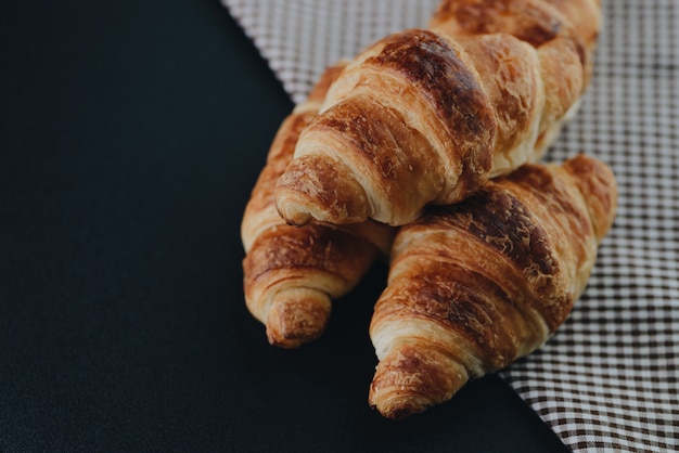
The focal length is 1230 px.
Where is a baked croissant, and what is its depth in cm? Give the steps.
Pixel: (299, 251)
Endpoints: (297, 345), (328, 69)
Size in pixels = √((328 - 297)² + (345 - 69)²) = 278 px
True size ≈ 12.5 cm
Distance from the camera = focal length × true size / size in pixels = 1230 × 12.5 / 278 = 55.3 cm
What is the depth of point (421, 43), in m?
0.53
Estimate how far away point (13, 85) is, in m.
0.67
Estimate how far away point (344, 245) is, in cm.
56.0
